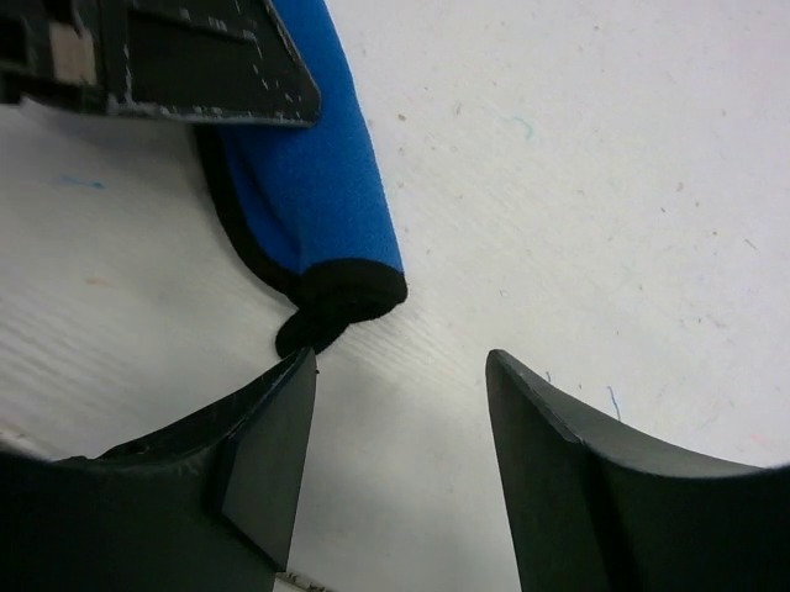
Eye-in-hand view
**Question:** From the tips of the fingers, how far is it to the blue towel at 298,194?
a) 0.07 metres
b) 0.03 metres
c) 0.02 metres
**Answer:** a)

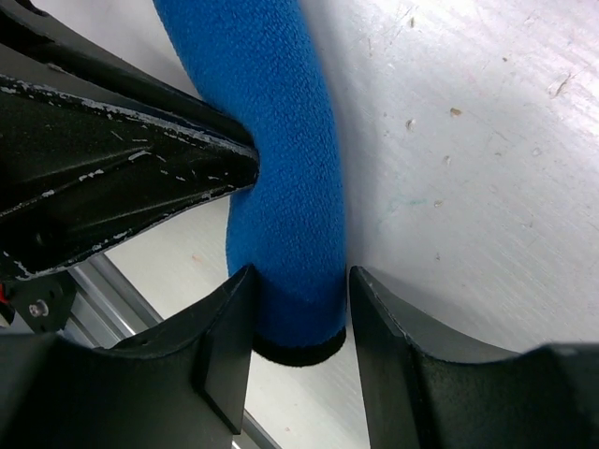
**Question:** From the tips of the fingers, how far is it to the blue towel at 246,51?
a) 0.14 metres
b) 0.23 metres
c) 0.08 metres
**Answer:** c)

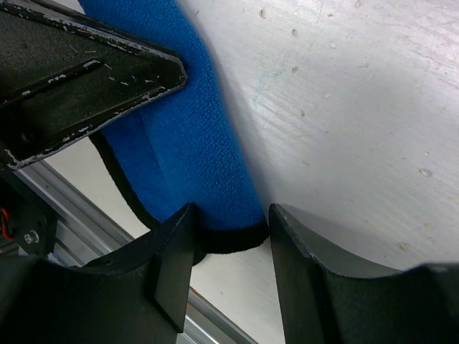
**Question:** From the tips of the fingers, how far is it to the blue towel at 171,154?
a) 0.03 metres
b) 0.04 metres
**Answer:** b)

